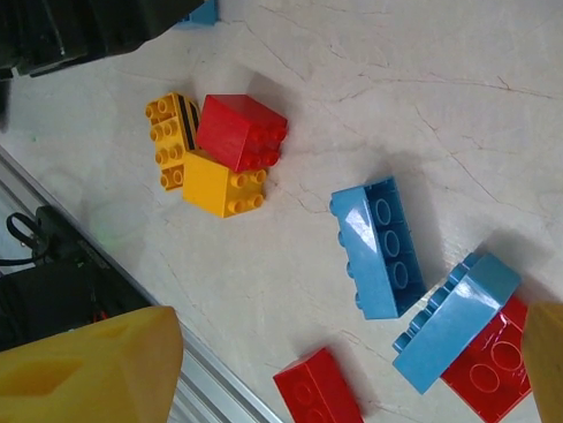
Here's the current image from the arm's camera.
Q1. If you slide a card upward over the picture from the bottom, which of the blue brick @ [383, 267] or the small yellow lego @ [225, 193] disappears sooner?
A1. The blue brick

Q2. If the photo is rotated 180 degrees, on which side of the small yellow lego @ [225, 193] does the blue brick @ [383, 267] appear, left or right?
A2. Left

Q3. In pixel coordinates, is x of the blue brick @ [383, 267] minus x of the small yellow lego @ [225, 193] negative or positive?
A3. Positive

